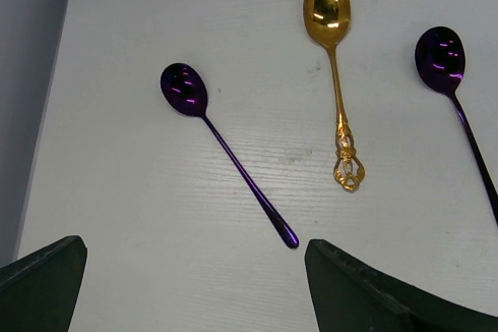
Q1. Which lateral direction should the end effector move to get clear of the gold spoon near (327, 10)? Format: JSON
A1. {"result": "left"}

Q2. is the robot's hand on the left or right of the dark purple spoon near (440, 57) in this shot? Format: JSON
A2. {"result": "left"}

